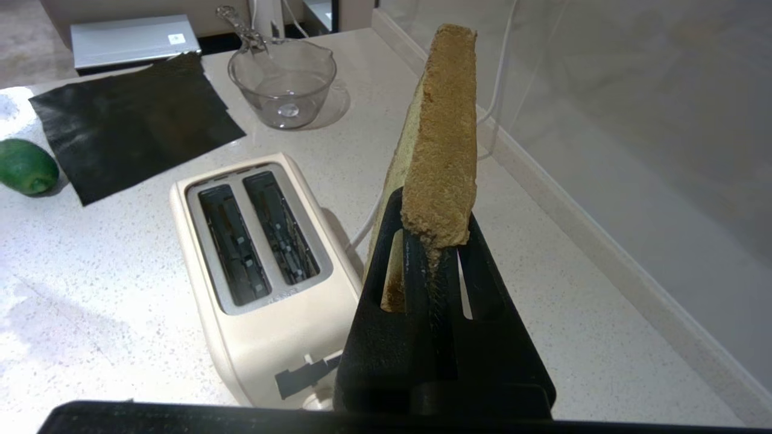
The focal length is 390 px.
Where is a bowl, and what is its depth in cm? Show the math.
Pixel: (282, 76)
Edges: (282, 39), (282, 129)
Apparent size = 129 − 39 = 90 px
Physical size ≈ 16.0 cm
Depth = focal length × physical size / apparent size = 390 × 16.0 / 90 = 69.3 cm
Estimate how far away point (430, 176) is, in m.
0.10
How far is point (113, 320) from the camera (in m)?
0.44
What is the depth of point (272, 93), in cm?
66.4
